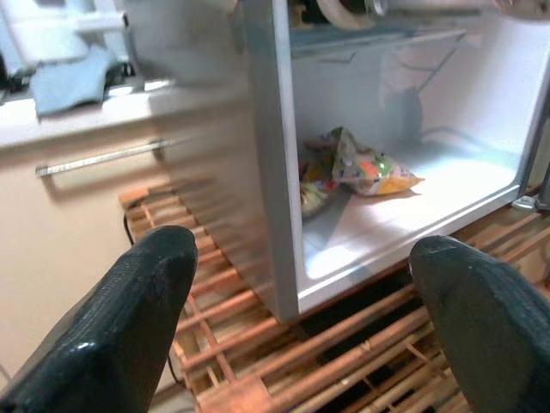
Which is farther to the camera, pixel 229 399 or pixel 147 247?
pixel 229 399

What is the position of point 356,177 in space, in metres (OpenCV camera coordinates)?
(0.093, -0.034, 0.420)

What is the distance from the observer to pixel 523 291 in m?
0.067

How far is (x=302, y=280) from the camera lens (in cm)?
34.0

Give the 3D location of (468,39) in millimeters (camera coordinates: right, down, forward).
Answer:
(257, -225, 471)

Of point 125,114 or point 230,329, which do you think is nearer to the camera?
point 230,329

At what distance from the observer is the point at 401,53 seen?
538 mm

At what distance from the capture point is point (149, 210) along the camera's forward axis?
0.597 meters

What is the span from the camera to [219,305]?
15.40 inches

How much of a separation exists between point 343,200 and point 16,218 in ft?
1.746

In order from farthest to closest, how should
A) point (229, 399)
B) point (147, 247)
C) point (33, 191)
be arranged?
1. point (33, 191)
2. point (229, 399)
3. point (147, 247)

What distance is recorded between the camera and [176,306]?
87 millimetres

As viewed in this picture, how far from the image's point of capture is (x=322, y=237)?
0.403 meters

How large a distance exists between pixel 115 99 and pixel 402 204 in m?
0.475

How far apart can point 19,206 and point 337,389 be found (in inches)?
22.37

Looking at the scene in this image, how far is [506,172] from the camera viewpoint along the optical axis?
0.480 meters

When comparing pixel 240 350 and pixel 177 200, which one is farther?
pixel 177 200

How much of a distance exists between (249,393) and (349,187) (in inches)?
11.53

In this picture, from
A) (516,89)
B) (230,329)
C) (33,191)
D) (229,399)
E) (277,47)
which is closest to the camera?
(277,47)

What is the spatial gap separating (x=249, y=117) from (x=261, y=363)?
0.755ft

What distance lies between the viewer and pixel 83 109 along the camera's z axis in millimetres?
551

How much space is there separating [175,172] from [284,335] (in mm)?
341

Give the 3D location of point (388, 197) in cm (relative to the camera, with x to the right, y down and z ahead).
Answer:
(14.5, -1.1, 46.4)
